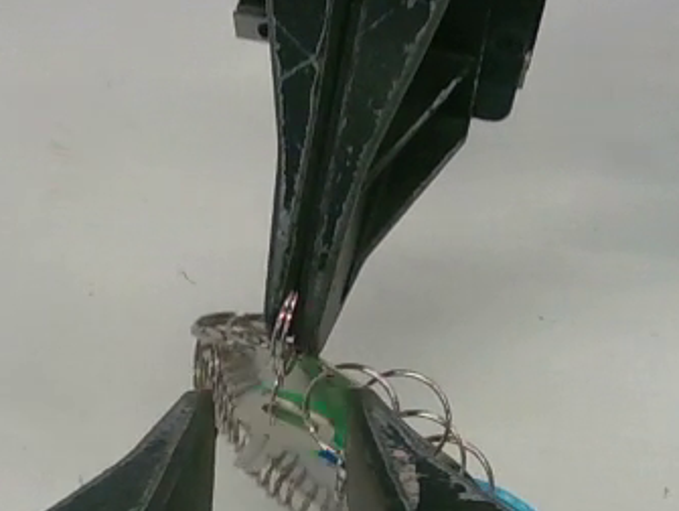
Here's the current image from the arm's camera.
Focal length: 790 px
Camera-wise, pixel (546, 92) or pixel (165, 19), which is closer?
Pixel (546, 92) is closer.
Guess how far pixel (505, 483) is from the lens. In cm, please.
It's roughly 34.7 centimetres from the lens.
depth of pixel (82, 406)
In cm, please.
40.4 centimetres from the camera.
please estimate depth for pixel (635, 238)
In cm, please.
Around 43.8 centimetres.
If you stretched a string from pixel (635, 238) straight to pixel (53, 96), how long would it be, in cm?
44.0 centimetres or so.
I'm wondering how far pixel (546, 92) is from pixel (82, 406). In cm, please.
It comes to 35.4 centimetres.
